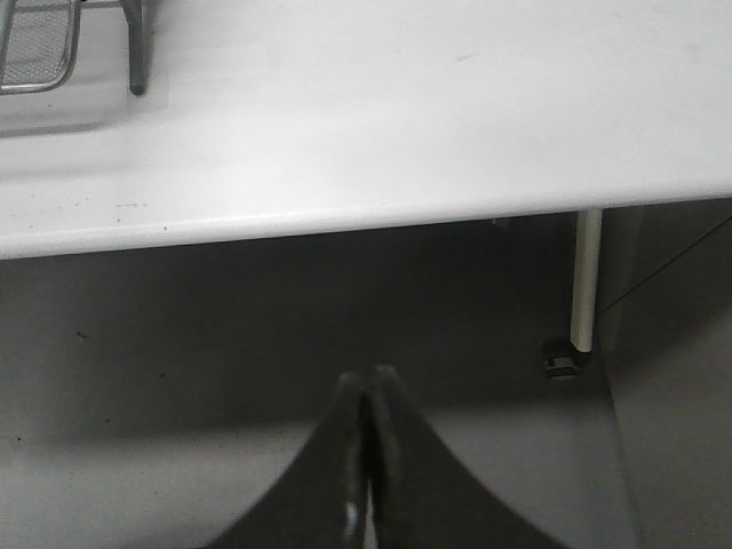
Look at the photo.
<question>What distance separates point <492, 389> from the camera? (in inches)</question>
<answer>Somewhere near 41.9 in.</answer>
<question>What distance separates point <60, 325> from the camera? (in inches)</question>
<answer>Somewhere near 45.6 in.</answer>
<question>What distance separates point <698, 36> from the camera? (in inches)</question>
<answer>Somewhere near 16.9 in.</answer>
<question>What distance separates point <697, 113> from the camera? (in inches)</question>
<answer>Somewhere near 15.9 in.</answer>
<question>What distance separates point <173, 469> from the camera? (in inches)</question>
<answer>Somewhere near 41.1 in.</answer>
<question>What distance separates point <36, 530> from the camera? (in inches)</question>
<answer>Somewhere near 39.9 in.</answer>
